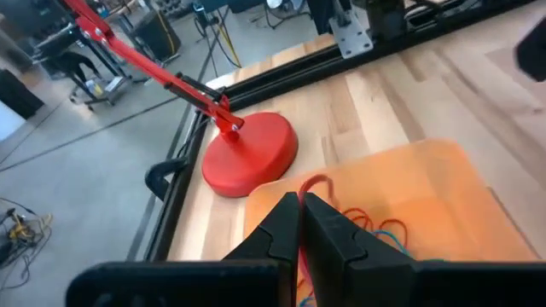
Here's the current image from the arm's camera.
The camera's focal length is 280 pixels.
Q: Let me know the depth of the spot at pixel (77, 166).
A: 287.1 cm
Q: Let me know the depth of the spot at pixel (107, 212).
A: 208.2 cm
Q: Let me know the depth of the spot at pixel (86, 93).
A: 364.1 cm
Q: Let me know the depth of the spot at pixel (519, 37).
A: 35.2 cm
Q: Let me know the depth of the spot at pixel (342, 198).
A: 27.2 cm
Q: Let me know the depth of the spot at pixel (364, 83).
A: 42.3 cm
